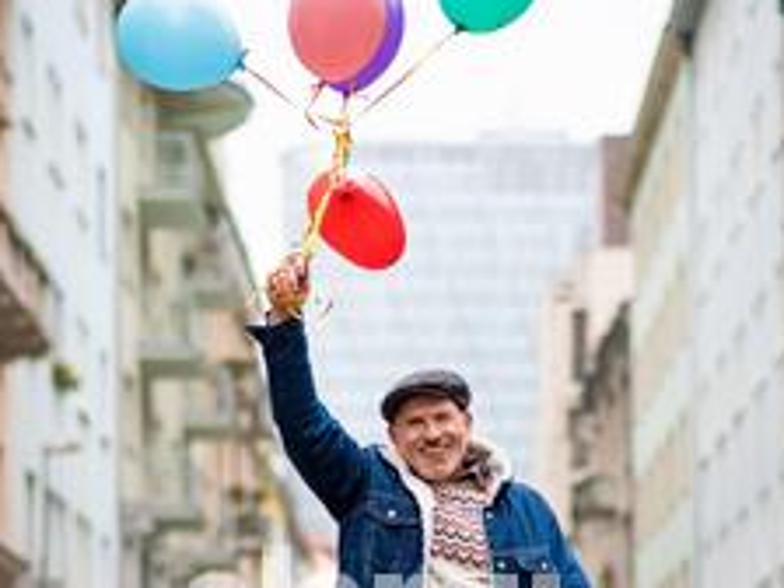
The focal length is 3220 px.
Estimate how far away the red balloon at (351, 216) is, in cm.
918.8
